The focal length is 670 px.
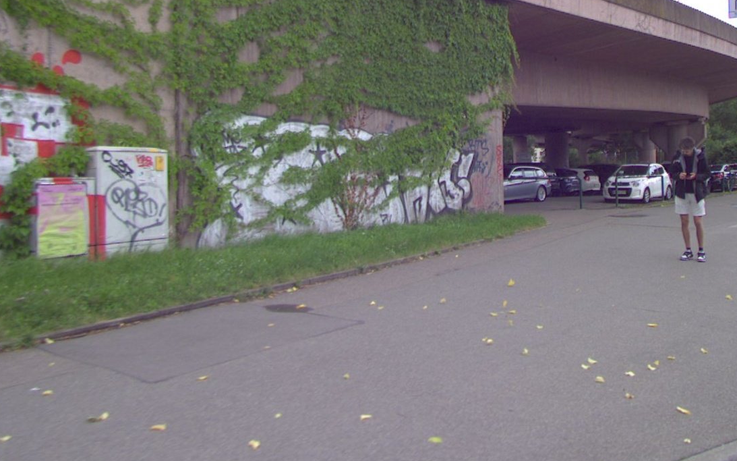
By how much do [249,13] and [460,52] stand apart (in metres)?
6.03

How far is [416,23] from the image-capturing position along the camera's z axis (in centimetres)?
1431

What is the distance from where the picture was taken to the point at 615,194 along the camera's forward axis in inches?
954

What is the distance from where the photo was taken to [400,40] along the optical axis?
14138mm

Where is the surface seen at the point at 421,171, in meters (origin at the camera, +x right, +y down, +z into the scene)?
(1.21, -1.28, 14.88)

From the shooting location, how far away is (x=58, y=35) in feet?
28.7

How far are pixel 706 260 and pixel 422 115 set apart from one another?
22.7 feet

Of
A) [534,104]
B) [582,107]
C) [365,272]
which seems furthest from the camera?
[582,107]

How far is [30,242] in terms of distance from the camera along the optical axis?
8.40 metres

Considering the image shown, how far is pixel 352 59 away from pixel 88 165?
5830 mm

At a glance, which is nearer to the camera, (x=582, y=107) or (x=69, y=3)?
(x=69, y=3)

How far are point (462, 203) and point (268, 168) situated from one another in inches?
230

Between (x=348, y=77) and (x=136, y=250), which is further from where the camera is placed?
(x=348, y=77)

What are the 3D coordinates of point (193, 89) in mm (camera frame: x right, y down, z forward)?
(-2704, -2115, 10451)

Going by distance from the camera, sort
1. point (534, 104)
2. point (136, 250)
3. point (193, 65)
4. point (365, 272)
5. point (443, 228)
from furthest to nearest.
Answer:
point (534, 104)
point (443, 228)
point (193, 65)
point (136, 250)
point (365, 272)

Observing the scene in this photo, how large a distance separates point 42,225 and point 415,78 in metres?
8.50

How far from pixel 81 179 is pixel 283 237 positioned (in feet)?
10.0

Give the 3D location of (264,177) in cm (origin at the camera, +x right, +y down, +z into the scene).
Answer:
(-178, -90, 1171)

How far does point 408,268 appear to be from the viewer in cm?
906

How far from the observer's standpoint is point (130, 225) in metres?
9.42

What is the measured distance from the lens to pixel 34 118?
8585 millimetres

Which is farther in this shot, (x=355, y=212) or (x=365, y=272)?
(x=355, y=212)

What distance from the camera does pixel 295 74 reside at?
1220 cm
